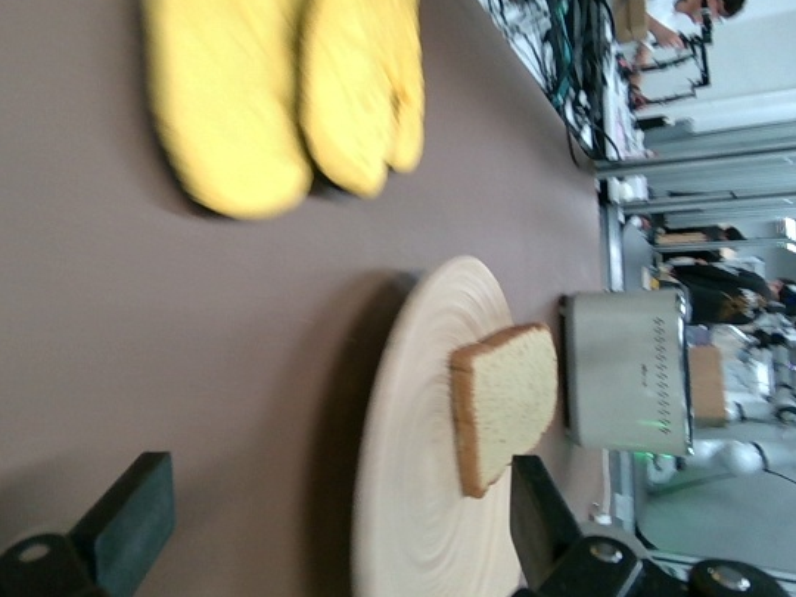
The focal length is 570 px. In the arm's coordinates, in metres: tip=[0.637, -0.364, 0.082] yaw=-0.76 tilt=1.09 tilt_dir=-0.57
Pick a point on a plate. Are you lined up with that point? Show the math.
Plate: pixel (426, 541)
Spot straight below the gripper: (141, 435)
Error right in the image ≈ 0.212 m
Error up in the image ≈ -0.114 m
Image right, in the arm's axes = (cos(yaw), sin(yaw)) = (cos(-0.76), sin(-0.76)) = (0.725, -0.689)
Image up, in the arm's axes = (-sin(yaw), cos(yaw)) = (0.689, 0.725)
Move = error right · image right + error up · image up = 0.212 · (0.725, -0.689) + (-0.114) · (0.689, 0.725) = (0.075, -0.229) m
Target = tip + move = (0.637, -0.364) + (0.075, -0.229) = (0.712, -0.593) m
Distance to move = √(0.075² + (-0.229)²) = 0.241 m
Lined up (within 0.02 m)? 0.241 ≥ 0.02, so no
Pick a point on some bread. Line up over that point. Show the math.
Bread: pixel (504, 382)
Spot straight below the gripper: (141, 435)
Error right in the image ≈ 0.313 m
Error up in the image ≈ -0.023 m, ignoring height (the point only appears above the landing spot because of the viewpoint)
Image right, in the arm's axes = (cos(yaw), sin(yaw)) = (cos(-0.76), sin(-0.76)) = (0.725, -0.689)
Image up, in the arm's axes = (-sin(yaw), cos(yaw)) = (0.689, 0.725)
Move = error right · image right + error up · image up = 0.313 · (0.725, -0.689) + (-0.023) · (0.689, 0.725) = (0.211, -0.232) m
Target = tip + move = (0.637, -0.364) + (0.211, -0.232) = (0.848, -0.596) m
Distance to move = √(0.211² + (-0.232)²) = 0.314 m
Already lined up (within 0.02 m)? 0.314 ≥ 0.02, so no
